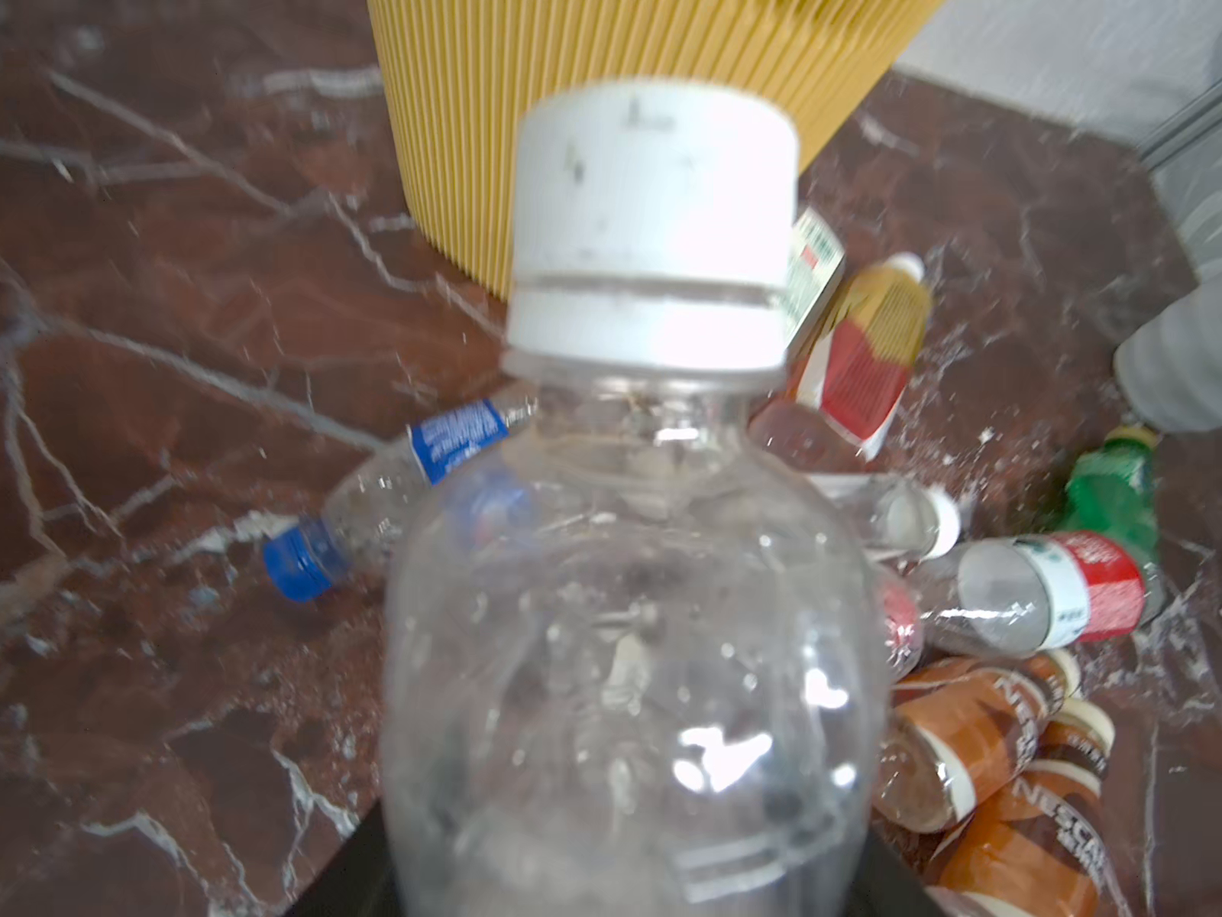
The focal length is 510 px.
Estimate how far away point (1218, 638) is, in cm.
40.5
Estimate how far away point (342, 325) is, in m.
0.285
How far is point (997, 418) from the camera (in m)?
0.413
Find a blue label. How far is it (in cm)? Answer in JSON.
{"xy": [470, 428], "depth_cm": 24.3}
